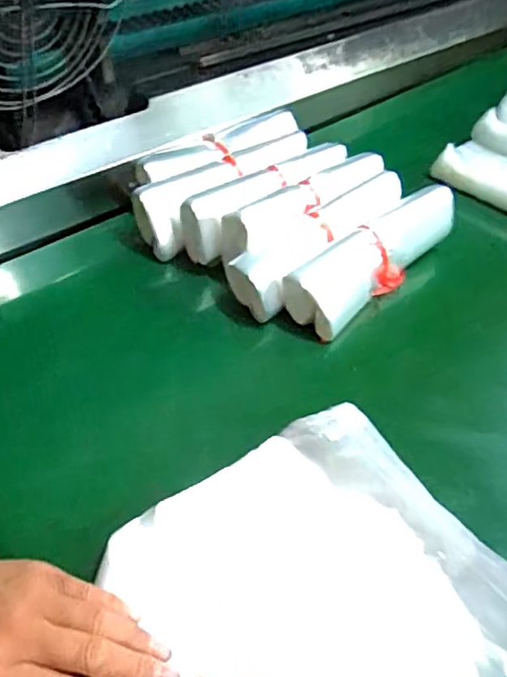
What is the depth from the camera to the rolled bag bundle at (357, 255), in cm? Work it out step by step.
Edge pixels: (294, 321), (451, 190)
Physical size across the line of sight ≈ 19.5 cm
Apparent size = √((451 − 294)² + (321 − 190)²) = 204 px
Focal length ≈ 560 px
Depth = focal length × physical size / apparent size = 560 × 19.5 / 204 = 53.5 cm
